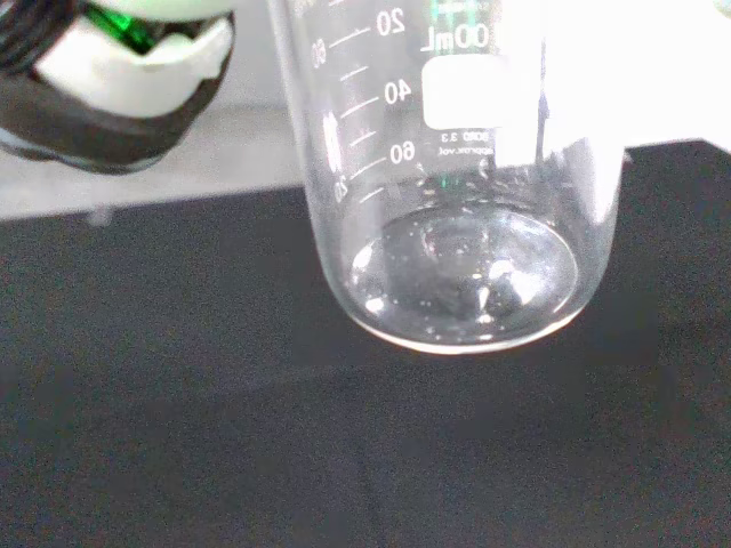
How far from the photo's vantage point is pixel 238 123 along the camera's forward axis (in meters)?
1.026

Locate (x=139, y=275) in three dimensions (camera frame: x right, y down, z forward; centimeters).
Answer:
(-19.4, 0.0, 59.4)

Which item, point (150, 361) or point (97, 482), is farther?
point (150, 361)

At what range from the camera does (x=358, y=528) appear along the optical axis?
366 mm

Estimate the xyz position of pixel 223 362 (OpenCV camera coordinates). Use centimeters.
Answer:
(-10.2, 6.1, 48.8)

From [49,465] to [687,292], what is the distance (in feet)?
1.527

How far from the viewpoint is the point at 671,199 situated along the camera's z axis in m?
0.695

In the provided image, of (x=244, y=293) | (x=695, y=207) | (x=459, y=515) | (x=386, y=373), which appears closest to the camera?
(x=459, y=515)

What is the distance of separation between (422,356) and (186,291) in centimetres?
20.8

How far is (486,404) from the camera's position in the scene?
1.454 ft

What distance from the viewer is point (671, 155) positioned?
2.598ft

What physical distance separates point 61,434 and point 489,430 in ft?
0.861

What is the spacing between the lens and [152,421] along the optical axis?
44.0 cm

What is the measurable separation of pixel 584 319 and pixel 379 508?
23.1cm

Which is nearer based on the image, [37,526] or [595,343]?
[37,526]

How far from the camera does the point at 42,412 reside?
452mm

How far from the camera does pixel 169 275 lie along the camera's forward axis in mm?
593

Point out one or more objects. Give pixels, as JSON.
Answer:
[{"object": "beaker", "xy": [456, 230]}]
